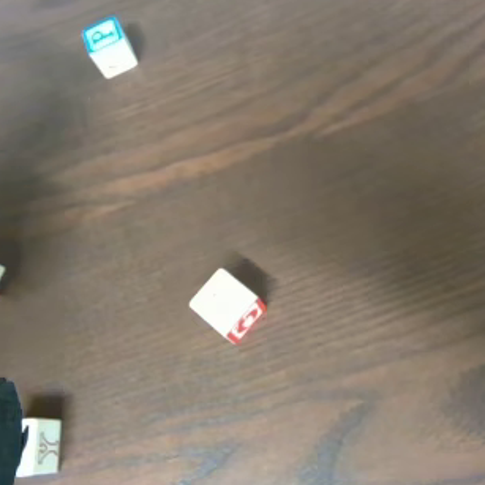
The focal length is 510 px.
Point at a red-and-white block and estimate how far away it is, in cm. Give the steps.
Position in the image: (226, 304)
Edges: (204, 285), (251, 326)
Apparent span = √((251 − 204)² + (326 − 285)²) = 62 px
Physical span ≈ 3.8 cm
Distance = focal length × physical span ÷ apparent span = 510 × 3.8 ÷ 62 = 31.3 cm
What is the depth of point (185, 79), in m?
0.410
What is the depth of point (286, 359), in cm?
31.0
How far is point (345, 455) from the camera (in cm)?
28.5
